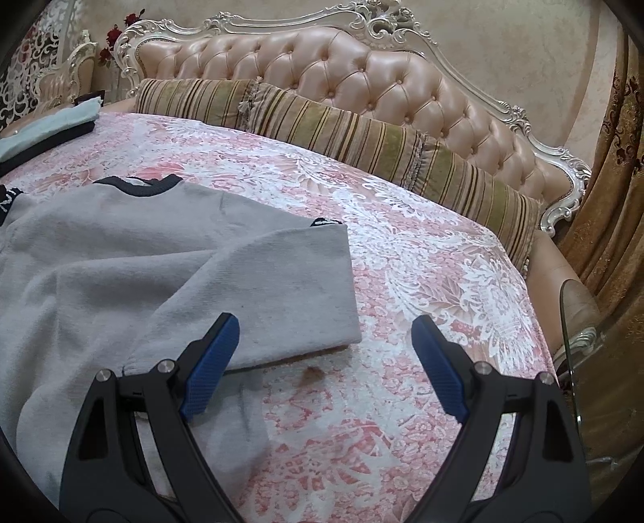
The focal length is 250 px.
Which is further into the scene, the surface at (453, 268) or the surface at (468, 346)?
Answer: The surface at (453, 268).
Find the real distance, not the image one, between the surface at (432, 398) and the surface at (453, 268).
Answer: 0.195 m.
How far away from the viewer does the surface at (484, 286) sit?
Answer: 0.304 m.
